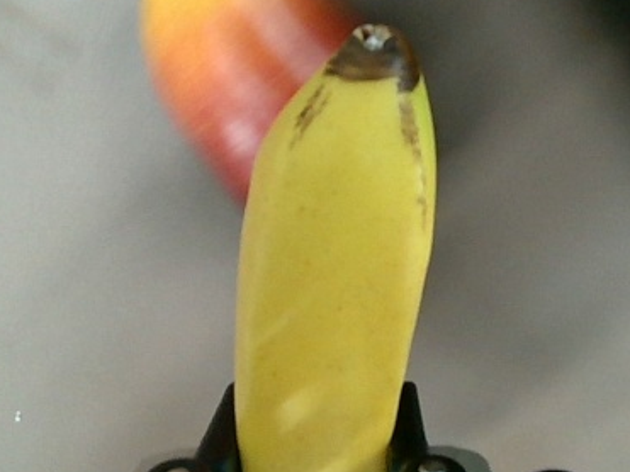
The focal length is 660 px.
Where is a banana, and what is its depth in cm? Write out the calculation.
Location: (337, 231)
Edge pixels: (238, 291), (419, 307)
Apparent span = √((419 - 238)² + (307 - 291)²) = 182 px
Real span ≈ 3.4 cm
Distance from the camera = focal length × real span / apparent span = 660 × 3.4 / 182 = 12.3 cm
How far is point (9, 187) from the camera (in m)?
0.245
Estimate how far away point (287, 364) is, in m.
0.122
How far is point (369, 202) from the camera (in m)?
0.116
